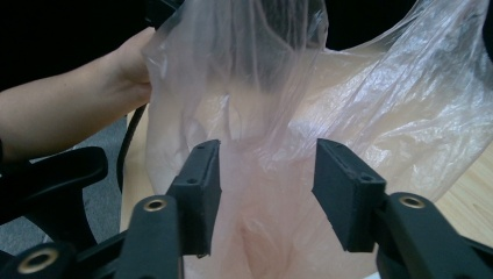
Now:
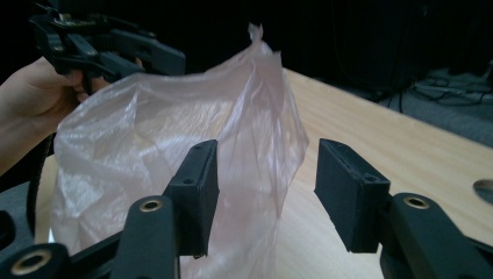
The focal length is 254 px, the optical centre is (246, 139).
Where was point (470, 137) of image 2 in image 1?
out of view
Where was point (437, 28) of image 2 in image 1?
out of view
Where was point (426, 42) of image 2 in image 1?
out of view
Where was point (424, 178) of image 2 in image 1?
out of view
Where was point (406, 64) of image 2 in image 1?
out of view
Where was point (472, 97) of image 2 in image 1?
out of view
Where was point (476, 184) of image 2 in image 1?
out of view
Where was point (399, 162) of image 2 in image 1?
out of view
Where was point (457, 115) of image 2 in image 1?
out of view
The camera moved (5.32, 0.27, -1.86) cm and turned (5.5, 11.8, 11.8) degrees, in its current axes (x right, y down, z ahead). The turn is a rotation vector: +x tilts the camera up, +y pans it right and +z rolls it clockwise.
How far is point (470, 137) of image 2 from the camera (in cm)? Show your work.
Match in image 1: out of view, so can't triangulate
Estimated depth ~ 131.0 cm
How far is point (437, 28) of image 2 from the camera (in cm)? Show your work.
Match in image 1: out of view, so can't triangulate
Estimated depth ~ 153.0 cm
